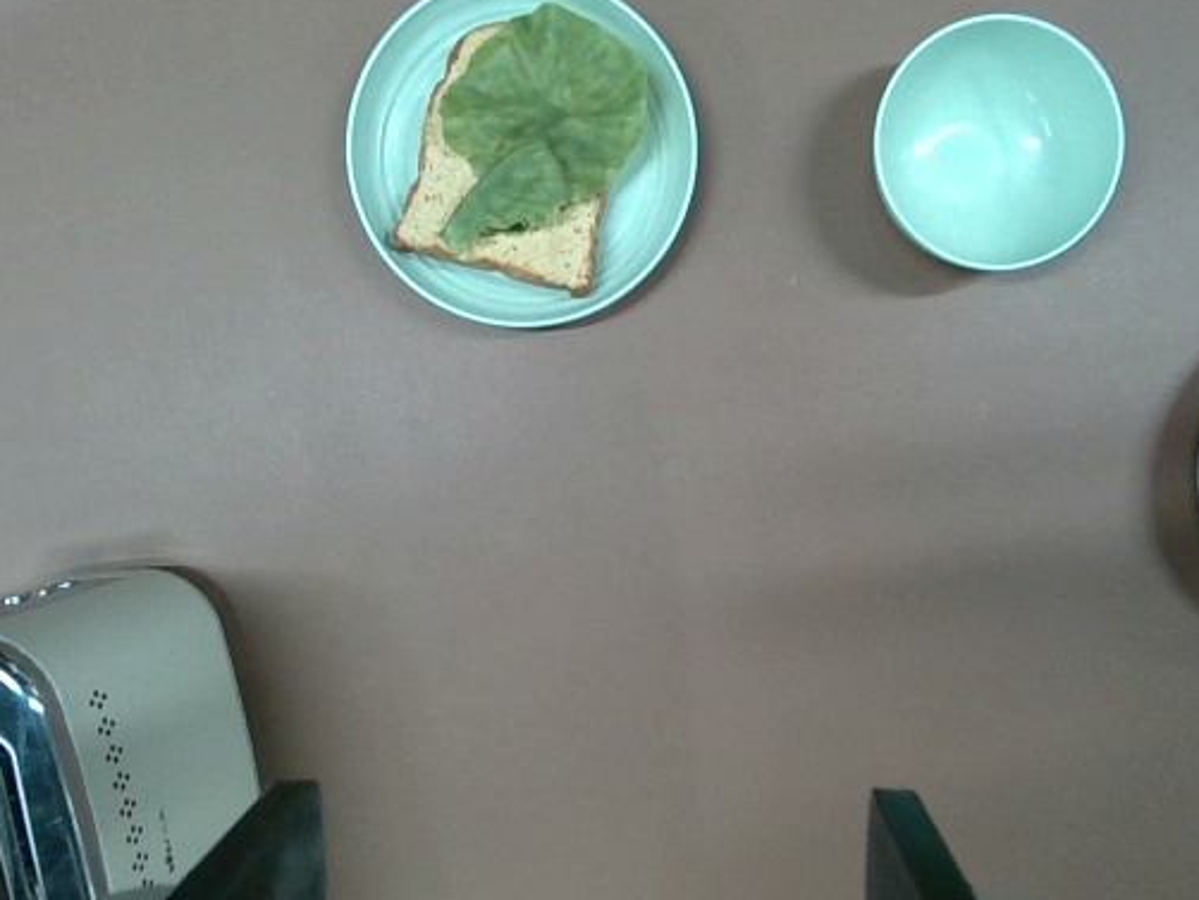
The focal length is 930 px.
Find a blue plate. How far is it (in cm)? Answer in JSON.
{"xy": [655, 187], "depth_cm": 53.6}
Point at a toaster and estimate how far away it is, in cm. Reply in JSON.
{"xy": [70, 760], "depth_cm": 39.7}
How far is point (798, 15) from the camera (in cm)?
53.9
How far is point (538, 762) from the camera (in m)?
0.57
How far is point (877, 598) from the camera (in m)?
0.56
